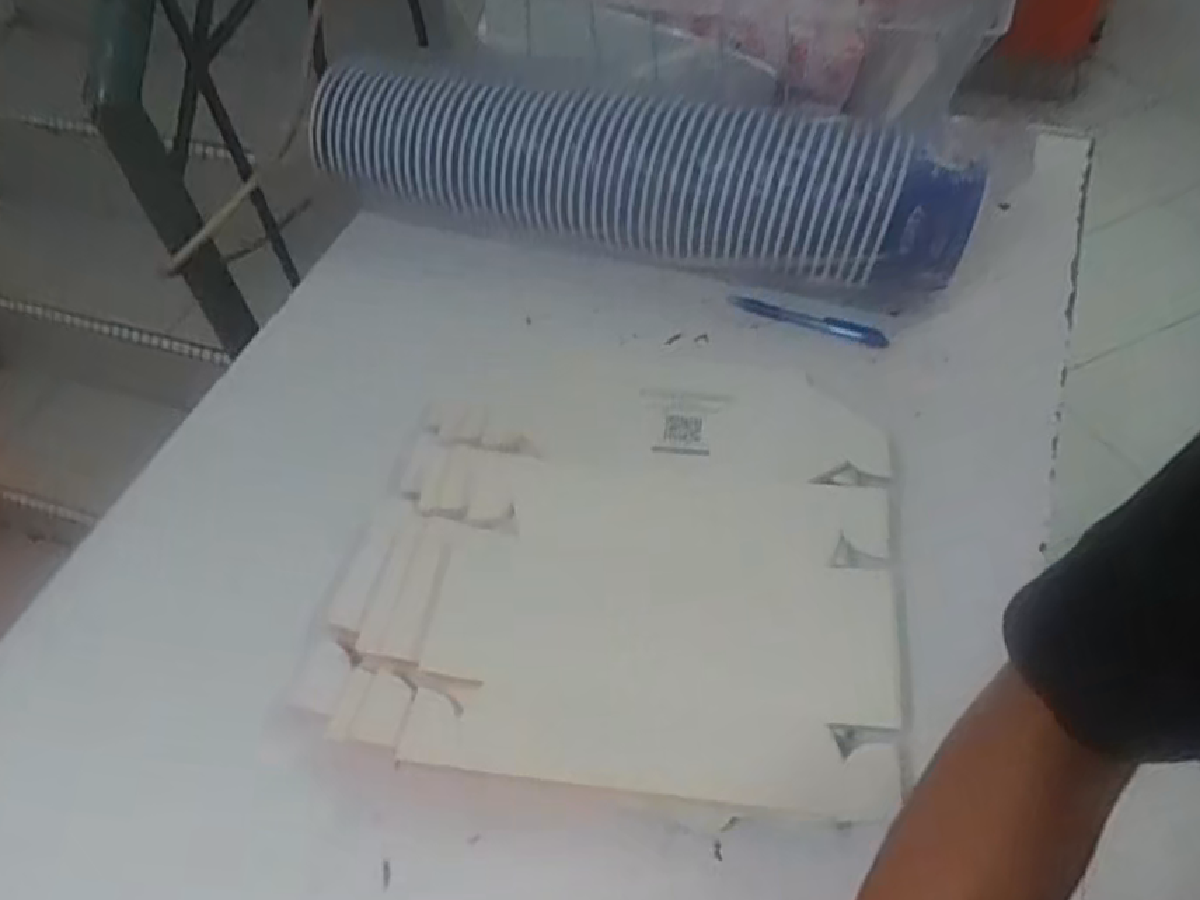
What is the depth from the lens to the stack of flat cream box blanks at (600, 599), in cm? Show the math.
Edge pixels: (294, 696), (906, 692)
True span across the line of sight ≈ 42.5 cm
Span in the image = √((906 - 294)² + (696 - 692)²) = 612 px
Focal length ≈ 950 px
Depth = focal length × true span / span in the image = 950 × 42.5 / 612 = 66.0 cm
